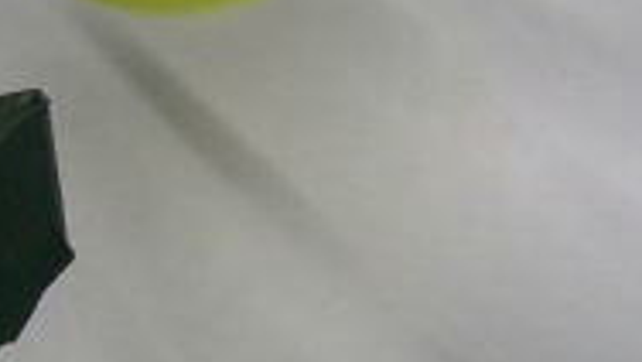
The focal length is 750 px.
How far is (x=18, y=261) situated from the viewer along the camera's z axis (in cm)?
8.2

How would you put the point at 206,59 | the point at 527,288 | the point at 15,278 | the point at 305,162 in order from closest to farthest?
the point at 15,278
the point at 527,288
the point at 305,162
the point at 206,59

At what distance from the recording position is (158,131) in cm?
17.5

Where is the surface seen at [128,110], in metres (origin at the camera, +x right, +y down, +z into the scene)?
(-0.046, -0.017, 0.180)

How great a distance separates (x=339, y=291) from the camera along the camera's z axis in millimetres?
146

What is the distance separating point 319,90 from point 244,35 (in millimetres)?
30

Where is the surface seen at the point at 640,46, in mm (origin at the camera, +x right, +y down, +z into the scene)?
(83, -35, 187)

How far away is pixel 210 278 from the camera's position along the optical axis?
15.0cm

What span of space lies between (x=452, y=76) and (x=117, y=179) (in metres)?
0.08

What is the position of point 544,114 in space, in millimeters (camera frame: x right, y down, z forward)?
(53, -16, 173)

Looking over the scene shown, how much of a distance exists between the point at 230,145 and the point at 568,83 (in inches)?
3.29

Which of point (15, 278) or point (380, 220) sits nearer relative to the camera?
point (15, 278)

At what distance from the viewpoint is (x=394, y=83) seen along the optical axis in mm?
182

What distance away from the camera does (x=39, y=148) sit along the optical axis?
0.277 ft

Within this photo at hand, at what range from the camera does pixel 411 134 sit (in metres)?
0.17

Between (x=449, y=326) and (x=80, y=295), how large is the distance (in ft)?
0.23

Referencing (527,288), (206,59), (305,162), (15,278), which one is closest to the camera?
(15,278)

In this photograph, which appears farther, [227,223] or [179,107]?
[179,107]

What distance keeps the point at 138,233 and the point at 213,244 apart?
0.02 metres

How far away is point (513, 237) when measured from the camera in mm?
152

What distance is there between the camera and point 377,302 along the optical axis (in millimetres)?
145

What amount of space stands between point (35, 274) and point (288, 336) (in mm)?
63
